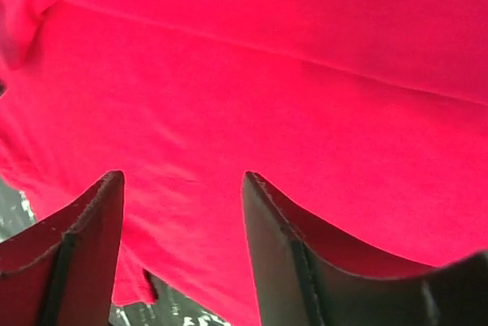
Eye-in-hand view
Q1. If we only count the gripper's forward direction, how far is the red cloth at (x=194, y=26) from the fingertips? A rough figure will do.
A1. Roughly 9 cm ahead of the tips.

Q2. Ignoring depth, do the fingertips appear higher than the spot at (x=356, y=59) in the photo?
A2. No.

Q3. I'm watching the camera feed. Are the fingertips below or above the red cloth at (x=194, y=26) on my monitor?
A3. The fingertips appear below the red cloth at (x=194, y=26) in the camera image.

